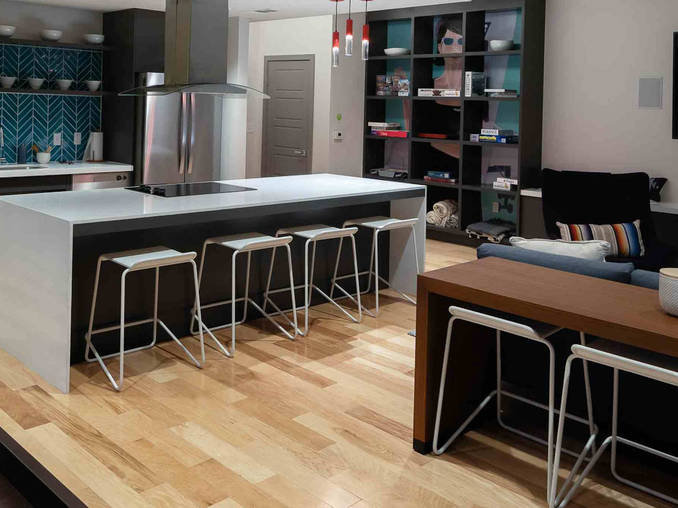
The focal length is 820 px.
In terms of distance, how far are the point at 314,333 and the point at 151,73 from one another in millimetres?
2969

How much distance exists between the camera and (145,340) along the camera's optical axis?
169 inches

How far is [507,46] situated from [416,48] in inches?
36.3

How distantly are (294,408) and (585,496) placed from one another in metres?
1.24

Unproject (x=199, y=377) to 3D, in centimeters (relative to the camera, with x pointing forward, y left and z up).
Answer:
(385, 66, -59)

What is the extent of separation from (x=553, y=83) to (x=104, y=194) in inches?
163

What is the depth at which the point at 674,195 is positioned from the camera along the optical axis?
6.47 metres

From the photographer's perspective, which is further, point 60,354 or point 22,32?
point 22,32

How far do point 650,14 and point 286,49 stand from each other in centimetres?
470

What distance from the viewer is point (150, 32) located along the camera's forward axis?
657cm

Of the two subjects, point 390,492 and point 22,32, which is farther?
point 22,32

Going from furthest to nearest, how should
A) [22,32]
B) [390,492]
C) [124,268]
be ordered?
[22,32] → [124,268] → [390,492]

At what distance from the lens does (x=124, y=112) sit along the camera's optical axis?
670 centimetres

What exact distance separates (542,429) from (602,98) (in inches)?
161

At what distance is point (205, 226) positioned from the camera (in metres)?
4.56

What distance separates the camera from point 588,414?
3.11 meters

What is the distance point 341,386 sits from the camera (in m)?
3.82

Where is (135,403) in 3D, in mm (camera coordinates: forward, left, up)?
(3490, 875, -642)

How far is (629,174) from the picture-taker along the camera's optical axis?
5808 mm

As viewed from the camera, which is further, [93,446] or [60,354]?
[60,354]

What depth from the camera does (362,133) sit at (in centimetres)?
809

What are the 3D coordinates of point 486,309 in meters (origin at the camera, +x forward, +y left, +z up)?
(3.29, -0.58, -0.22)

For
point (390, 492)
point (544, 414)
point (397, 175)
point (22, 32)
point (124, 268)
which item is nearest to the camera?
point (390, 492)
